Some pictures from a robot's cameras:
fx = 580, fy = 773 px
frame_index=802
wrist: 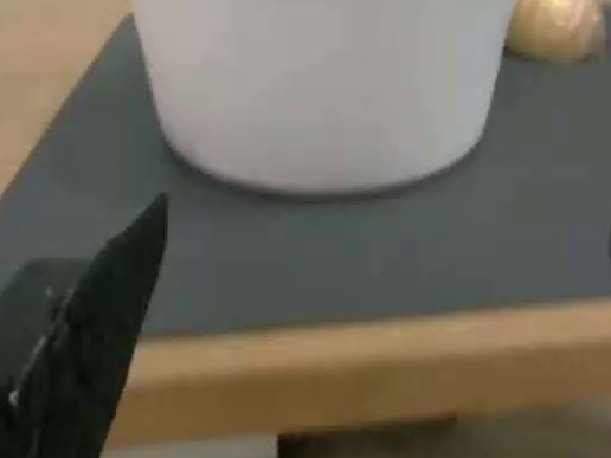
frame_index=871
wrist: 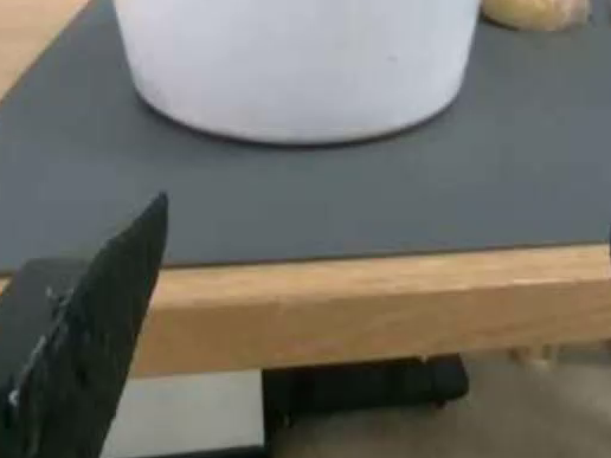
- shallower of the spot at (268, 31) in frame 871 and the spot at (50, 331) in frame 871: spot at (50, 331) in frame 871
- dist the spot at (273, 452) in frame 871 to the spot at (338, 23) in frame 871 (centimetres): 105.6
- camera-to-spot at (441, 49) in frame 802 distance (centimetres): 25.1
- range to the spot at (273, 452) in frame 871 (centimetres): 121.0
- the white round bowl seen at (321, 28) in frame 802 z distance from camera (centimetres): 23.2
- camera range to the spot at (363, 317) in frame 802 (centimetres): 22.0
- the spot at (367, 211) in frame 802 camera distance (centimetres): 27.3
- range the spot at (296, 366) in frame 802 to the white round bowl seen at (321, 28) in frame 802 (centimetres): 10.1
